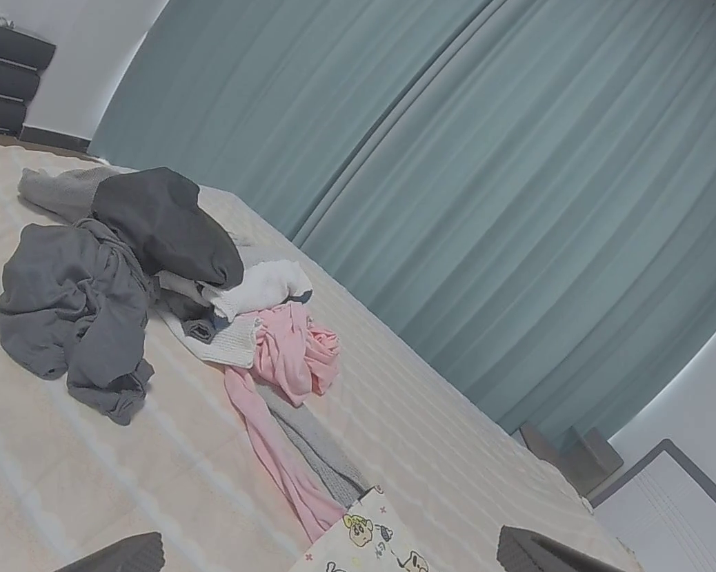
(1) From the camera, how far is point (193, 120)? A rough figure will do.
Solution: 171 cm
(2) From the camera, how far is point (301, 452)? A rough figure will do.
Solution: 42 cm
(3) From the camera, how far is point (592, 220)? A rough figure will do.
Solution: 138 cm
(4) From the camera, how far is point (346, 74)? A rough figure will do.
Solution: 154 cm
